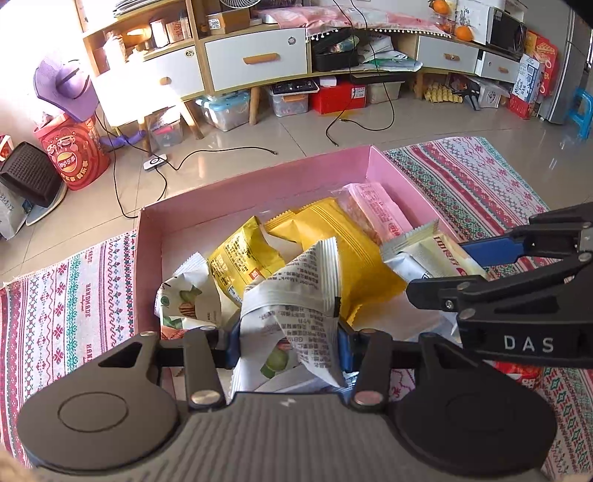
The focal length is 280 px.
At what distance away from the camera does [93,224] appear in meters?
0.777

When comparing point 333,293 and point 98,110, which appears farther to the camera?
point 98,110

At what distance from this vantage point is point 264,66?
82.9 cm

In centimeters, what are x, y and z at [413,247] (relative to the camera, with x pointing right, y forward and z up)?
(7.8, 16.1, 0.4)

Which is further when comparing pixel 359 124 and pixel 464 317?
pixel 359 124

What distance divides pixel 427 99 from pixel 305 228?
143.7 cm

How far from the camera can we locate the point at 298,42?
2.560ft

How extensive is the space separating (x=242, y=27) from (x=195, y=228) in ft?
2.876

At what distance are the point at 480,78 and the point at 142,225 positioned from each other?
182.7 centimetres

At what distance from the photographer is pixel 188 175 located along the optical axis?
34.45 inches

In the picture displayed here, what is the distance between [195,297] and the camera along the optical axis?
182 mm

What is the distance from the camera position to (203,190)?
0.828 feet

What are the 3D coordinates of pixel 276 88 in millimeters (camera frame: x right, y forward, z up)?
(-48, 943, 649)

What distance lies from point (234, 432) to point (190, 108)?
1.118 meters

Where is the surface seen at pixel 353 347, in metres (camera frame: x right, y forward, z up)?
(0.025, 0.100, -0.036)

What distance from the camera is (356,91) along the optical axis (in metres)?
1.008

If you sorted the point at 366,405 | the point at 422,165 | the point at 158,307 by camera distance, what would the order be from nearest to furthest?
the point at 366,405 < the point at 158,307 < the point at 422,165

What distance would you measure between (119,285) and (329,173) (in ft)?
0.809

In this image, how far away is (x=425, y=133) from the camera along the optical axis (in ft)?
3.202

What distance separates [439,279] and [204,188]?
0.215 m

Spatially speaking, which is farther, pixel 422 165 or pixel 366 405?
pixel 422 165

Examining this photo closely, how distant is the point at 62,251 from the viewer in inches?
28.46

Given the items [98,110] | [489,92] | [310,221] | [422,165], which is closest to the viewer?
[310,221]
